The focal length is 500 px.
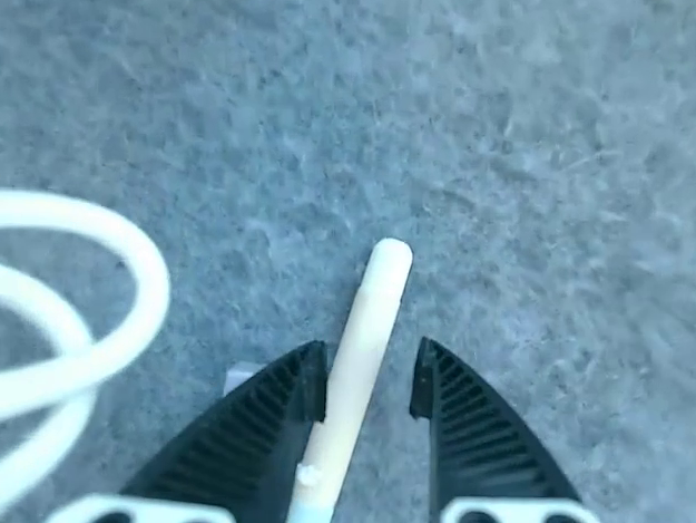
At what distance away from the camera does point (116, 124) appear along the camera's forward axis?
15.1cm

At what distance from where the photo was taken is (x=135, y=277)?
0.146 meters

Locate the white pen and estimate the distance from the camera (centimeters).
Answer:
(379, 287), 13.3 centimeters

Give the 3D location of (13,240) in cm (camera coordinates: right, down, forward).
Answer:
(-9.7, -0.6, 15.0)

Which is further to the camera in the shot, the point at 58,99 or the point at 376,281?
the point at 58,99

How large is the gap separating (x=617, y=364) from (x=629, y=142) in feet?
0.202

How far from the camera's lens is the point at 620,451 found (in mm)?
131

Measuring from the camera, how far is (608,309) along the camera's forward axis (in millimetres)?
135

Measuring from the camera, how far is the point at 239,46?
151mm

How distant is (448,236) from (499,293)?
0.021 m

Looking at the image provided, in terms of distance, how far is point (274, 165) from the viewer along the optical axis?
14.6cm

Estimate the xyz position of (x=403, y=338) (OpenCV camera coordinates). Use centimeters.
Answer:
(1.5, 2.1, 13.9)

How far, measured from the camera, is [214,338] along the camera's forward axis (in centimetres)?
14.2

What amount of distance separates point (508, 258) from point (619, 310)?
33mm

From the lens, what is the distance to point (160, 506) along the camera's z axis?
2.92 inches

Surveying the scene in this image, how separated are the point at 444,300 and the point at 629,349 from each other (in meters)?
0.051
